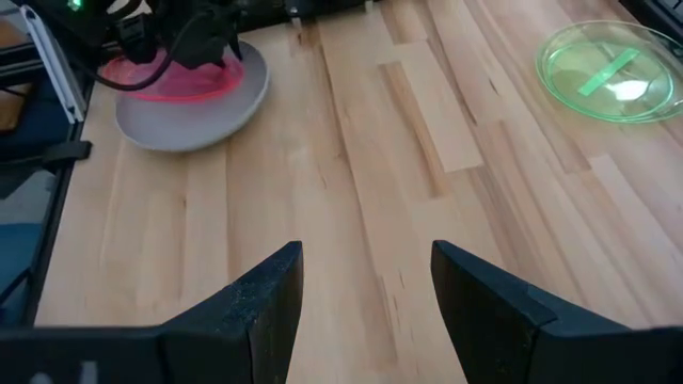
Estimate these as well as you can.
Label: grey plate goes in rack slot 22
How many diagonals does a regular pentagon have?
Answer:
A regular pentagon has five diagonals.
From this vantage point, how far off is the green plate at <612, 73>?
Answer:
Roughly 0.392 metres
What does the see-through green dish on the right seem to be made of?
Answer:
Clear plastic
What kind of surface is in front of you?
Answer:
A light wooden tabletop
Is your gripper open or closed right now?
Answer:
It's open
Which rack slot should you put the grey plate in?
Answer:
Slot 22
Verify: the pale grey plate at <197, 112> has smaller depth from the camera than the spot at <327, 285>.
Answer:
No
